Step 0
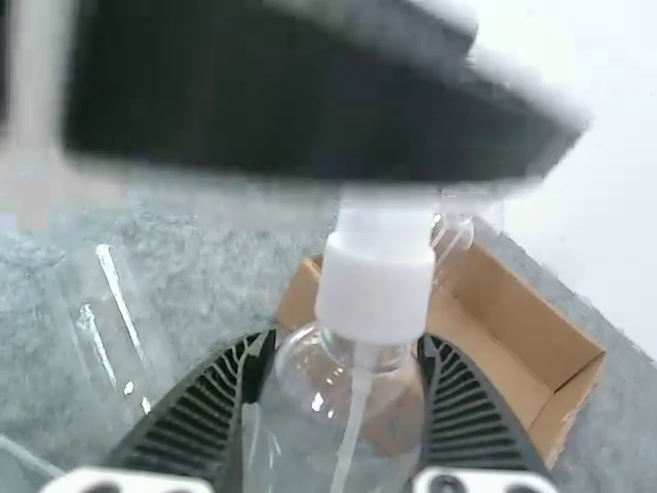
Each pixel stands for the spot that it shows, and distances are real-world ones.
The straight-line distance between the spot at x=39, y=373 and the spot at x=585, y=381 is 30 cm.
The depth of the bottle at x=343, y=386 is 11 cm.
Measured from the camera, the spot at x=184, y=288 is 28 cm away.
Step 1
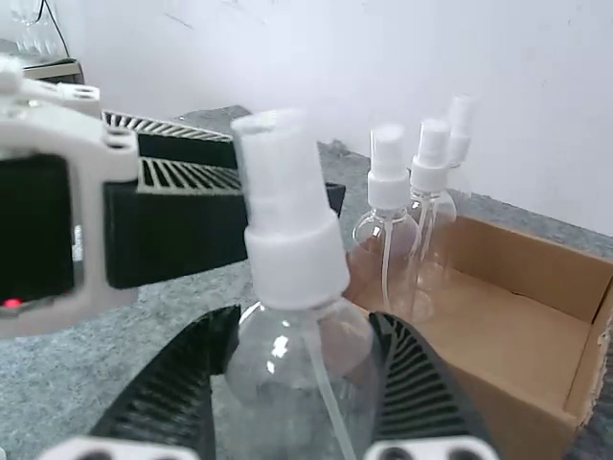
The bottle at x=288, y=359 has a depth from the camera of 10 cm.
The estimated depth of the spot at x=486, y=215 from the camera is 44 cm.
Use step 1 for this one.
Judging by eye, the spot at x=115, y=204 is 9 cm from the camera.
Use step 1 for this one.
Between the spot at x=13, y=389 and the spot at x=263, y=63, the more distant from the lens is the spot at x=263, y=63.
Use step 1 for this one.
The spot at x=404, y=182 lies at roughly 22 cm from the camera.
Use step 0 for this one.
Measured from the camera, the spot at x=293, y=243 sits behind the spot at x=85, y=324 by 11 cm.
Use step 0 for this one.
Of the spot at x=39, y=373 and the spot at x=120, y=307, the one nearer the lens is the spot at x=39, y=373.
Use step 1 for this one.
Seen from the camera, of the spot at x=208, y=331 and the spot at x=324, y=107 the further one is the spot at x=324, y=107.
